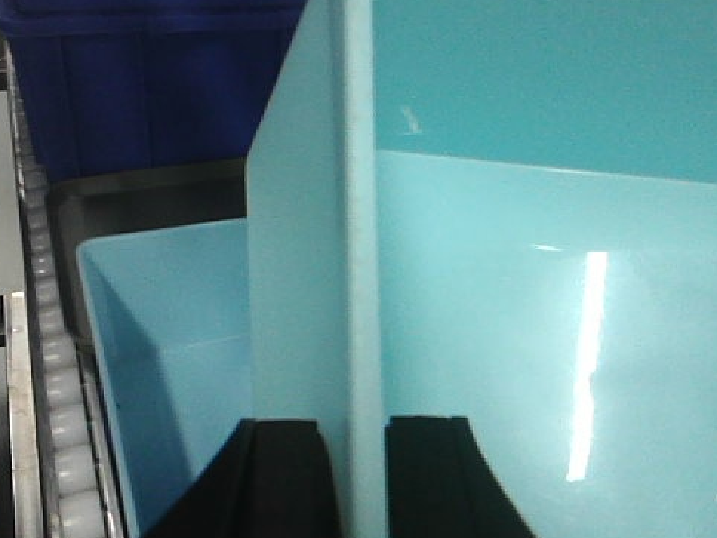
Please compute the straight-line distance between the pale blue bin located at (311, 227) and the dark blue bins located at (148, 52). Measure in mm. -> They're about 523 mm apart.
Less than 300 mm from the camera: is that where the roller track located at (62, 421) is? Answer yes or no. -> no
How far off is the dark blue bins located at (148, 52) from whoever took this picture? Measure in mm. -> That's 617 mm.
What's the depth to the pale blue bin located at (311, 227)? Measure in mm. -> The pale blue bin located at (311, 227) sits about 155 mm away.
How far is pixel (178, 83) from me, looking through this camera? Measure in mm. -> Roughly 647 mm.
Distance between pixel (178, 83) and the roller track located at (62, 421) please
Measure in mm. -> I get 306 mm.
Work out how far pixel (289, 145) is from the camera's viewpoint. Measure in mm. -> Depth: 182 mm.
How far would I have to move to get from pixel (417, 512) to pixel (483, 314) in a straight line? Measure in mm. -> Best guess: 144 mm.
